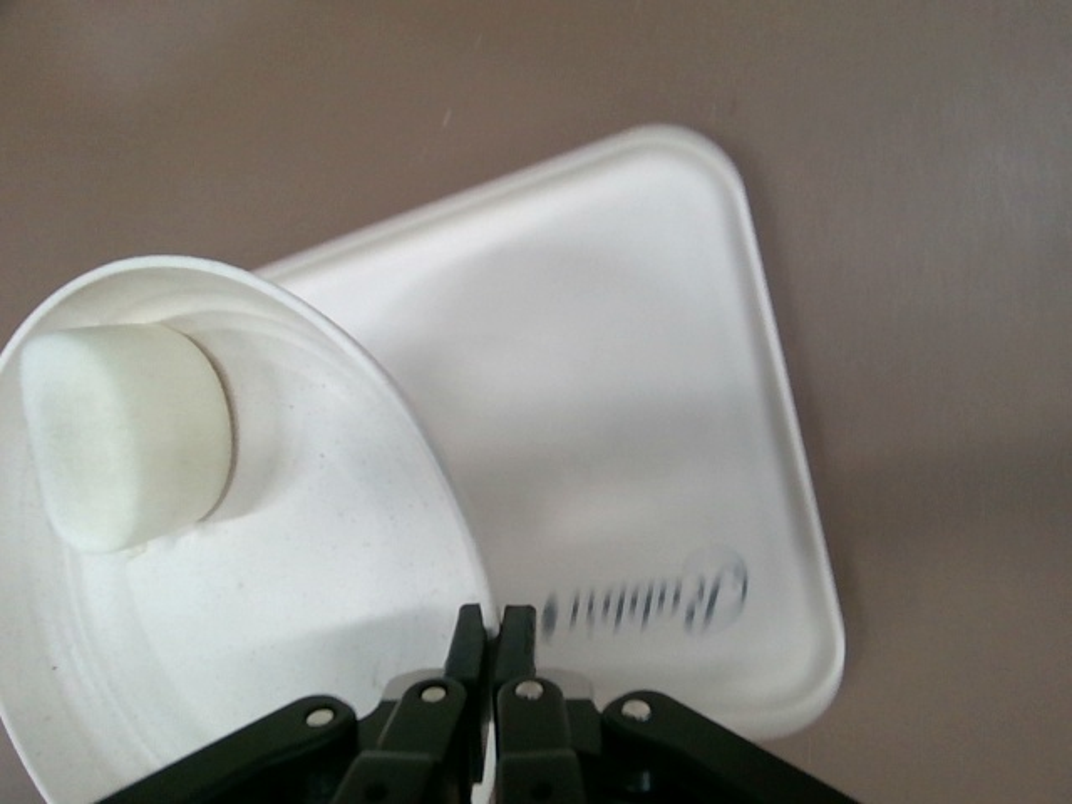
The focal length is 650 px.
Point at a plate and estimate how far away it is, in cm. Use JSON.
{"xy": [335, 551], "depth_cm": 16.9}
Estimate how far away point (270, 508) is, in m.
0.17
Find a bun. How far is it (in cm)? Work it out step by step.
Location: (119, 431)
Opposite edges: (107, 325), (154, 536)
Apparent size = √((154 - 107)² + (536 - 325)²) = 216 px
True size ≈ 5.7 cm
Distance = focal length · true size / apparent size = 650 · 5.7 / 216 = 17.2 cm
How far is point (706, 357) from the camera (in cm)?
23.6
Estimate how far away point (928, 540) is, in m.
0.22
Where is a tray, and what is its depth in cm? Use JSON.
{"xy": [637, 417], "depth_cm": 24.7}
